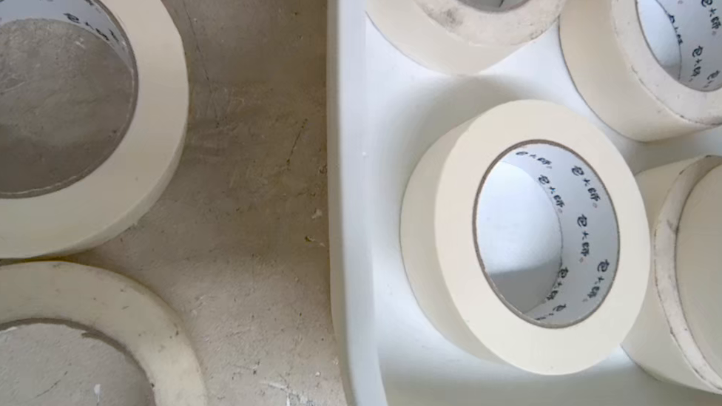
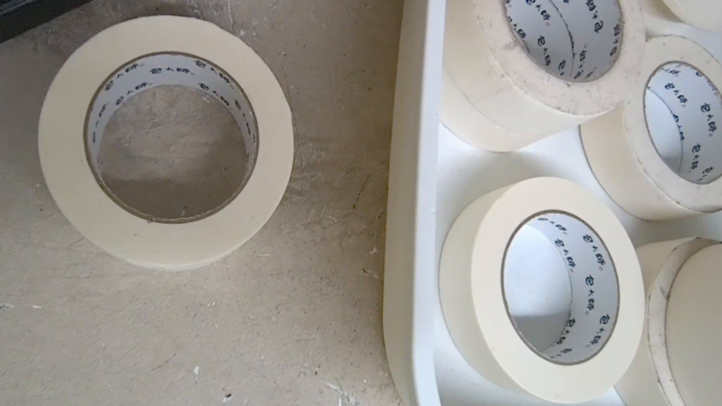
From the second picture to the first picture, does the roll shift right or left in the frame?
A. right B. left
A.
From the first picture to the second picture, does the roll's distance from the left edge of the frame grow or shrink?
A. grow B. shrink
B.
